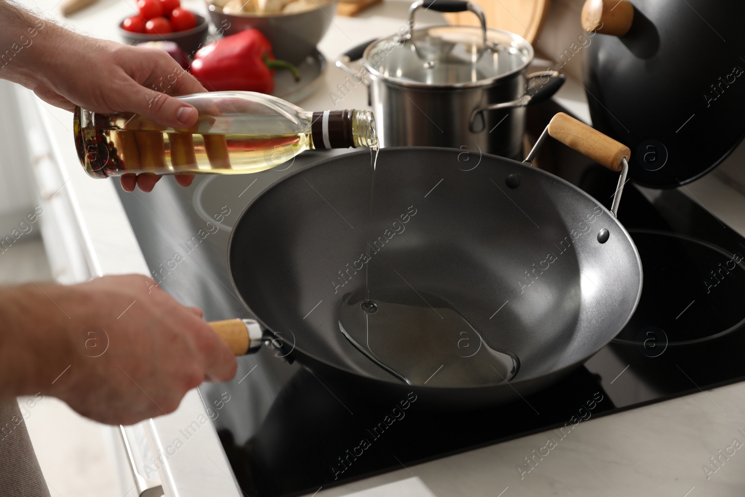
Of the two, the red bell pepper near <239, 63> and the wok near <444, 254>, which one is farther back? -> The red bell pepper
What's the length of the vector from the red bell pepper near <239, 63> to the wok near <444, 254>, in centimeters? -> ~35.6 cm
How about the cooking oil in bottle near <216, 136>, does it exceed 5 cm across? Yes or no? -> Yes
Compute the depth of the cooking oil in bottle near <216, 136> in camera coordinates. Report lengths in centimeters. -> ~77.4 cm
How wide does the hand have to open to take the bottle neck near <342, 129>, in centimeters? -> ~2.8 cm
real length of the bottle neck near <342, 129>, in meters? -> ~0.048 m
